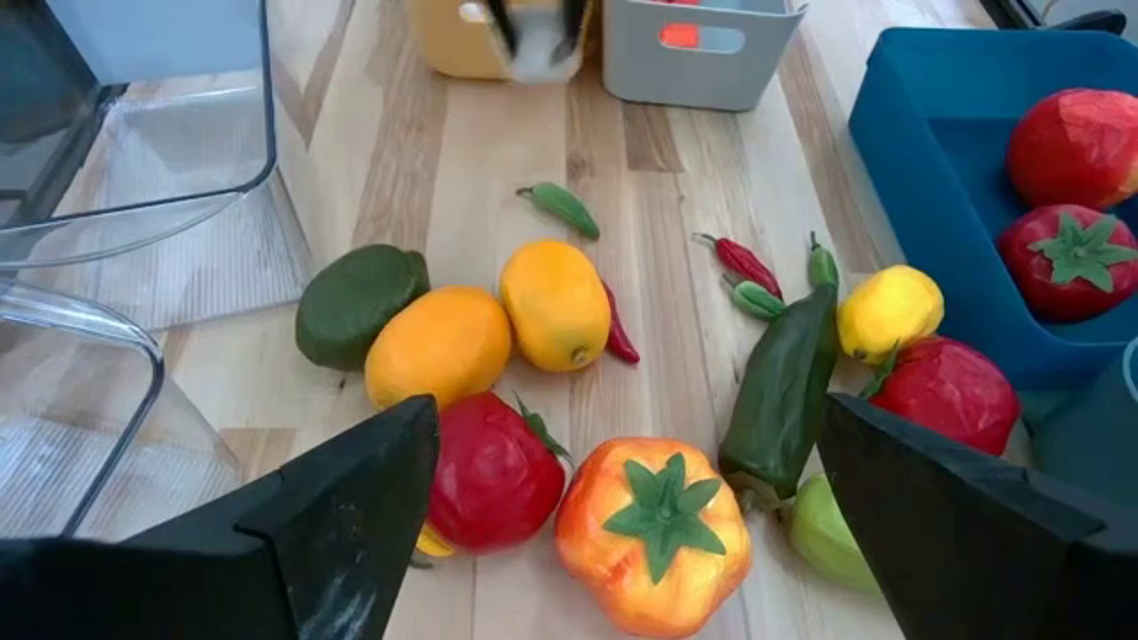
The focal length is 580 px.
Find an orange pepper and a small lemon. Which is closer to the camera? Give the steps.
Orange pepper: at (653, 539), depth ≈ 21.7 cm
Small lemon: at (891, 312), depth ≈ 30.2 cm
Compare the depths: 21.7 < 30.2
Closer: orange pepper
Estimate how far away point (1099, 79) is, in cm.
42.4
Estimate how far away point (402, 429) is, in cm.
8.8
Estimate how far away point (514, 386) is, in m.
0.314
